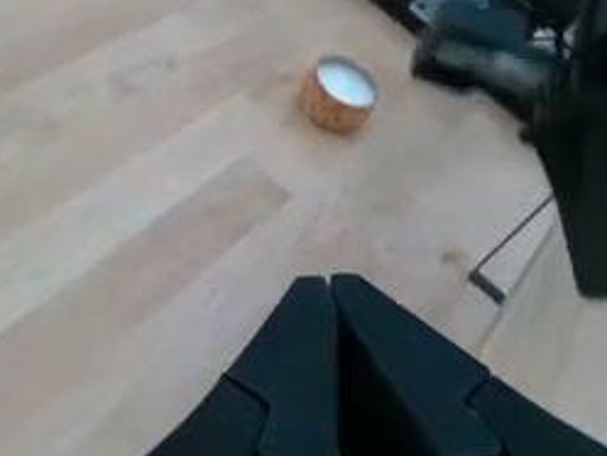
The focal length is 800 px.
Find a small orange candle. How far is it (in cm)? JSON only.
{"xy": [341, 96], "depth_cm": 64.3}
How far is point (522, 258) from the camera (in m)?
0.647
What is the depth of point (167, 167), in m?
0.571
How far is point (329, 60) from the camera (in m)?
0.667
